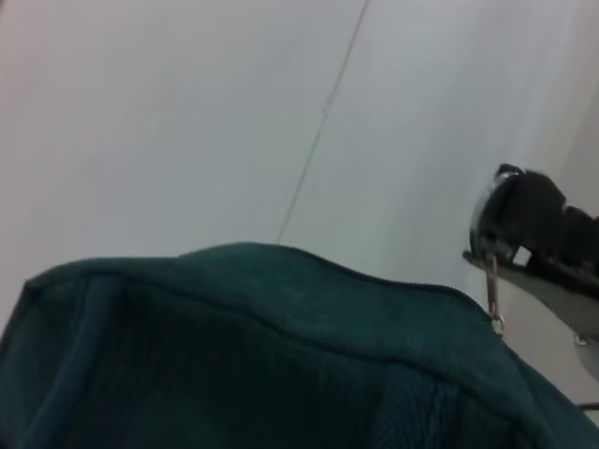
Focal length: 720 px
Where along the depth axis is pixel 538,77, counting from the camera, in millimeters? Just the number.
1162
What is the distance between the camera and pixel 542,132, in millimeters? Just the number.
1296
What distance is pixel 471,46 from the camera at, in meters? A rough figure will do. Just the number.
0.93
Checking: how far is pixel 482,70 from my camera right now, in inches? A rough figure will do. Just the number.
39
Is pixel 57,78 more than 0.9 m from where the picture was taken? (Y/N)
N
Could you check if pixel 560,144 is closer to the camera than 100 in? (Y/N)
Y
